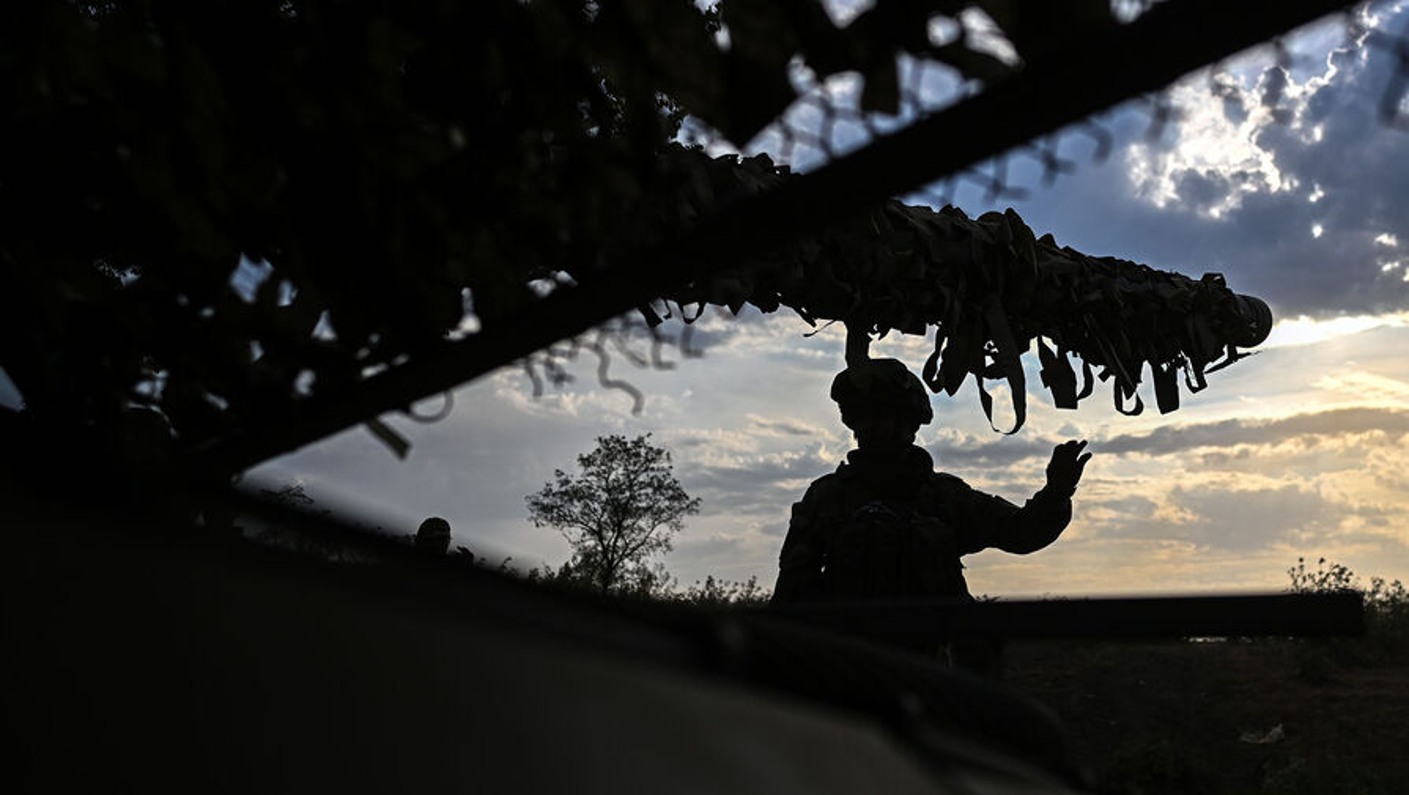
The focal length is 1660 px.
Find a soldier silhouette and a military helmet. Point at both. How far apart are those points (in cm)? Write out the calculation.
Soldier silhouette: at (906, 504), depth: about 449.8 cm
Military helmet: at (882, 391), depth: about 450.0 cm
Gap across the image: about 31.3 cm
Depth gap = 450.0 - 449.8 = 0.2 cm
Total distance = sqrt(gap across the image^2 + depth gap^2) = sqrt(31.3^2 + 0.2^2) = 31.3 cm
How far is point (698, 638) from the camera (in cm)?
178.2
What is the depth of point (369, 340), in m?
1.965
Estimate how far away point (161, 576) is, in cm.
165.1
